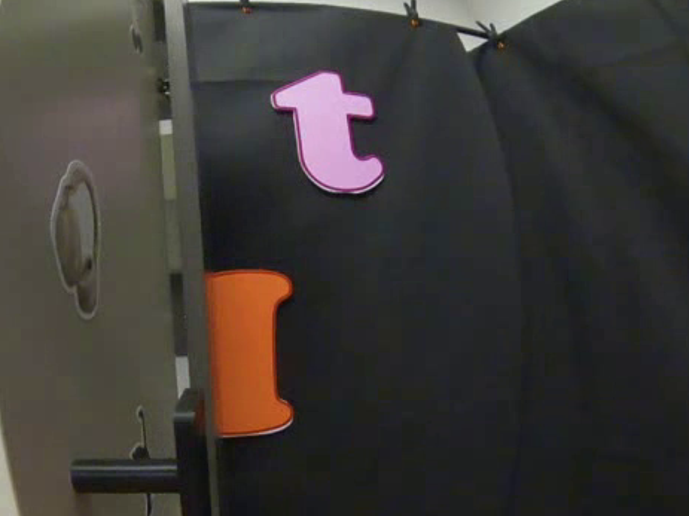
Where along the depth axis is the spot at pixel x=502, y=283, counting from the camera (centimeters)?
60.5
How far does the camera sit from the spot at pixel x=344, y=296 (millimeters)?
528
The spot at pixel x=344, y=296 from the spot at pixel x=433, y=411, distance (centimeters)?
18.6
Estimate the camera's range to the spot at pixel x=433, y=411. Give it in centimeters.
53.6
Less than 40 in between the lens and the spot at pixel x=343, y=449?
yes
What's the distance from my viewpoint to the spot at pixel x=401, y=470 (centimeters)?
51.1
